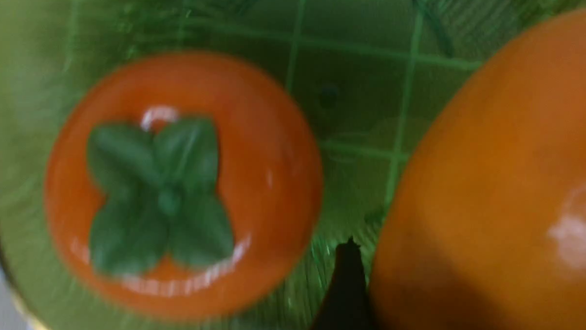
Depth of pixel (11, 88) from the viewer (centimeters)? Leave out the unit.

16.5

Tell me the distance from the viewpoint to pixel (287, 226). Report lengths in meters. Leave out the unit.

0.124

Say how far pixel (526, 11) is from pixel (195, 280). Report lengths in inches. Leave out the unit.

5.9

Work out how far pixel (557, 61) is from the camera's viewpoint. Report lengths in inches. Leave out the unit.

2.9

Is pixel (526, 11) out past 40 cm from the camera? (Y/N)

N.

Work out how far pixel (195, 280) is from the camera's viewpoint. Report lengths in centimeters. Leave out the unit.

12.2

